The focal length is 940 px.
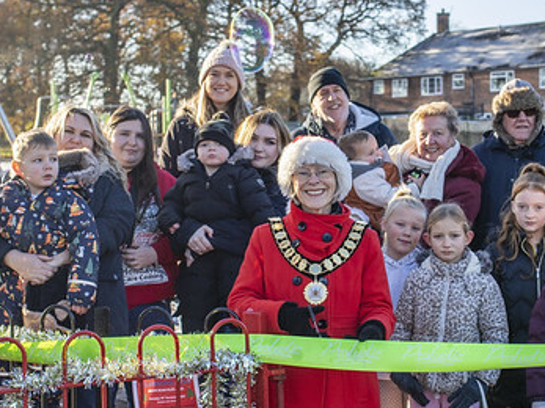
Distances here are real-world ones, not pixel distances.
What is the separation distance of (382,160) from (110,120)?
1.66 m

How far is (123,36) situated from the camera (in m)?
33.7

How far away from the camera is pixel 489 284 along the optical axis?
4.53 metres

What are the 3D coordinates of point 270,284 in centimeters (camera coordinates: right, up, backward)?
(-1, -34, -401)

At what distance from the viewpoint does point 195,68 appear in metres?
33.5

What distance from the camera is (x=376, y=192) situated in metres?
5.50

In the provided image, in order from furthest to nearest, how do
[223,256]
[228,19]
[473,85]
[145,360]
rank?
1. [473,85]
2. [228,19]
3. [223,256]
4. [145,360]

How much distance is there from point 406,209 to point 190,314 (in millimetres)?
1475

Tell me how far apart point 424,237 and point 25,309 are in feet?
6.68

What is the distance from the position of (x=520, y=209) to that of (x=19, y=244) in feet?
8.19

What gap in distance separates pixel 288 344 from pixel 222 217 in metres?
1.82

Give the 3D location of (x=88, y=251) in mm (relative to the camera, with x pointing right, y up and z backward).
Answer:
(-888, -232, -4608)

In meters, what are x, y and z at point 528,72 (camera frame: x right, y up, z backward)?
(16.11, 8.25, -58.53)

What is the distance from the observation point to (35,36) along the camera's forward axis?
107 feet

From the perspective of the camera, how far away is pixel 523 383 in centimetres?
464

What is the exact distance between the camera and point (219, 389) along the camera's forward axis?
146 inches

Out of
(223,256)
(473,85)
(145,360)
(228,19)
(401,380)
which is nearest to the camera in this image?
(145,360)

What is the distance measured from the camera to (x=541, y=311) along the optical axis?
14.2 feet

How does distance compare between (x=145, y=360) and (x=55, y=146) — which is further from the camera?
(x=55, y=146)

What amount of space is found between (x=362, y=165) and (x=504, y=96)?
92 centimetres

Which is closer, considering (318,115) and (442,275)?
(442,275)

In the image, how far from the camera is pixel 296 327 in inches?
147

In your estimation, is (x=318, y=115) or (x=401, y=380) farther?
(x=318, y=115)
